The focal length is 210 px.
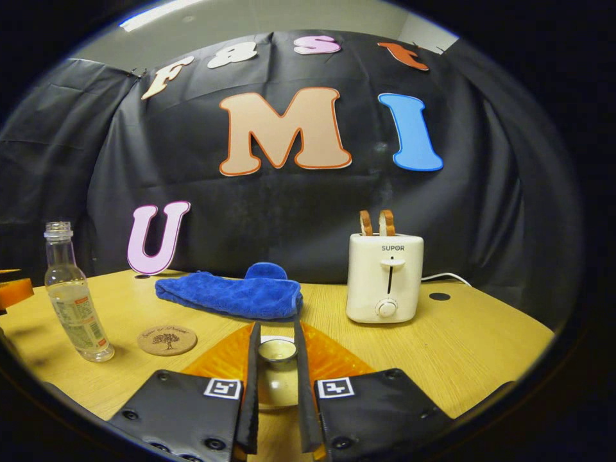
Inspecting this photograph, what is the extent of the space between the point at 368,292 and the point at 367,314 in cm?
4.4

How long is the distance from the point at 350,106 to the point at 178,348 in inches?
30.28

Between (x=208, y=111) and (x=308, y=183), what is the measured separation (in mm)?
481

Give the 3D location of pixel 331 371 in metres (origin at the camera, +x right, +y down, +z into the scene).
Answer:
(0.013, 0.071, 0.073)

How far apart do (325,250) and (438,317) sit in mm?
372

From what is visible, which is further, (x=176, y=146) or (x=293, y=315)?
(x=176, y=146)

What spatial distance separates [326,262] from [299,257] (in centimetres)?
8.3

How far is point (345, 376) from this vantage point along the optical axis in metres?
0.068

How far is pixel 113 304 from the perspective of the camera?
278 millimetres

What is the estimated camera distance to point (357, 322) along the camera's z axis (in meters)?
0.335

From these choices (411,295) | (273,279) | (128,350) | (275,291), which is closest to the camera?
(128,350)

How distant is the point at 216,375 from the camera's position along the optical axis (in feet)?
0.207

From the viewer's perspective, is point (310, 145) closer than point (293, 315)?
No

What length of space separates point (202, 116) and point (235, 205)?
41.2 centimetres

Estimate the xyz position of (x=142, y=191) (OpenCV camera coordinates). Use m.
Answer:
(-0.650, -0.188, 0.617)

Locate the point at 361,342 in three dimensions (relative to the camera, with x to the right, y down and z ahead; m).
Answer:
(0.086, 0.188, 0.261)

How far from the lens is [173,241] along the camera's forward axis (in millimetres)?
569

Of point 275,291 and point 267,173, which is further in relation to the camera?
point 267,173

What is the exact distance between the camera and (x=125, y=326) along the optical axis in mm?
211

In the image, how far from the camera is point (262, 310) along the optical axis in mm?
315

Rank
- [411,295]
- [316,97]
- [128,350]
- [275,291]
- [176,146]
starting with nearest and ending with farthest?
[128,350]
[411,295]
[275,291]
[316,97]
[176,146]

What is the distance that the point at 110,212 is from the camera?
24.95 inches

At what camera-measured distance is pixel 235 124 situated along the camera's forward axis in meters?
0.556
